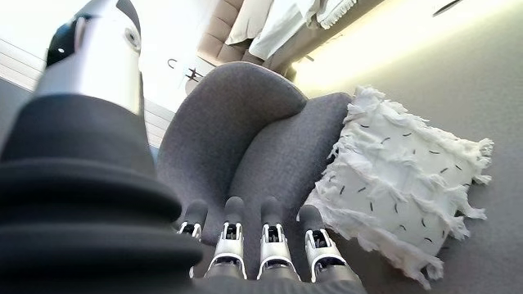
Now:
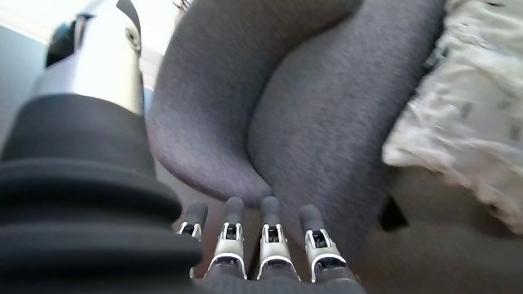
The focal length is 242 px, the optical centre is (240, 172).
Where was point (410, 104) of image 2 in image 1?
[316, 183]
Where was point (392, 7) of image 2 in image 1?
[314, 117]
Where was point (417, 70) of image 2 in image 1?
[323, 160]
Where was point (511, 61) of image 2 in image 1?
[368, 162]
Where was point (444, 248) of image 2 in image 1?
[368, 289]
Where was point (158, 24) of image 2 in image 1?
[171, 89]
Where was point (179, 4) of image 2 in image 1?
[190, 75]
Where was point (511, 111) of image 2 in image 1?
[366, 193]
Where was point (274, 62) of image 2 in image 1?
[252, 134]
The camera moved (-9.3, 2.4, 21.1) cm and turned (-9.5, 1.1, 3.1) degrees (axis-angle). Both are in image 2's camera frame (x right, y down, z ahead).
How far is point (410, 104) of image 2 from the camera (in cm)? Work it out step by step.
Match in image 1: (316, 183)
Lens distortion: small
Corrected for the turn = (316, 183) rotated by (9.5, -1.1, -3.1) degrees = (311, 139)
Parallax in x = 311 − 410 = -99 px
Pixels from centre = 311 − 240 = 71 px
Depth = (focal length × move right − pixels from centre × move ahead) ÷ parallax = (242 × (-9.3) − 71 × 21.1) ÷ (-99) = (-2250.6 − 1498.1) ÷ (-99) = -3748.7 ÷ (-99) = 37.9 cm
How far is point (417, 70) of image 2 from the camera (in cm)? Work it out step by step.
Match in image 1: (323, 160)
Lens distortion: small
Corrected for the turn = (323, 160) rotated by (9.5, -1.1, -3.1) degrees = (318, 115)
Parallax in x = 318 − 417 = -99 px
Pixels from centre = 318 − 240 = 78 px
Depth = (focal length × move right − pixels from centre × move ahead) ÷ parallax = (242 × (-9.3) − 78 × 21.1) ÷ (-99) = (-2250.6 − 1645.8) ÷ (-99) = -3896.4 ÷ (-99) = 39.4 cm
